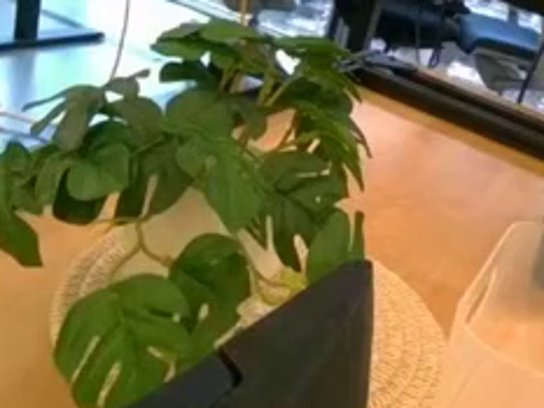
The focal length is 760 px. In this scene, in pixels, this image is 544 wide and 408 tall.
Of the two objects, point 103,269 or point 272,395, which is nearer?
point 272,395

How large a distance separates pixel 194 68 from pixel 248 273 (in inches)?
3.84

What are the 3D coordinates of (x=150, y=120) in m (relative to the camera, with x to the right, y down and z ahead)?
(-0.047, -0.034, 0.317)

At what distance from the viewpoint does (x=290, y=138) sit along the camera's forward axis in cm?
36.9

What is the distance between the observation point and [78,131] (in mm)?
330

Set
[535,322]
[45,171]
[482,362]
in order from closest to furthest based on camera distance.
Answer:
[482,362]
[45,171]
[535,322]

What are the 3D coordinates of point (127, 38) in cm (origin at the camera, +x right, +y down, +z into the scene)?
(-59.8, -70.7, 332.8)

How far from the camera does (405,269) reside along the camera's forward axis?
0.482 meters

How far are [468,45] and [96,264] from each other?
2.322m

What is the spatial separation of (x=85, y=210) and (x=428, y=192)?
349 mm

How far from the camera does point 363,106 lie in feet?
2.497

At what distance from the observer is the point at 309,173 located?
0.357 m

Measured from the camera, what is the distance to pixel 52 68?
290.0 centimetres

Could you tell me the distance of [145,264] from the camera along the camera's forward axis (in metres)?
0.318

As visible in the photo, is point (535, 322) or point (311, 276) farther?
point (535, 322)

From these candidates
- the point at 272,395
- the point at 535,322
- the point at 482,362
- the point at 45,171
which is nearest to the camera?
the point at 272,395

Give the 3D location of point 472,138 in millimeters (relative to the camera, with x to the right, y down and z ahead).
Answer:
(206, -67, 752)

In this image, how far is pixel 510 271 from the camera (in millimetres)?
422

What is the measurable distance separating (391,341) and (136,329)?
0.163 meters

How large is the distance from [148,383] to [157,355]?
1.0 centimetres

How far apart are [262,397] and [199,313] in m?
0.243

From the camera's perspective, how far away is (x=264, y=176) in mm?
346
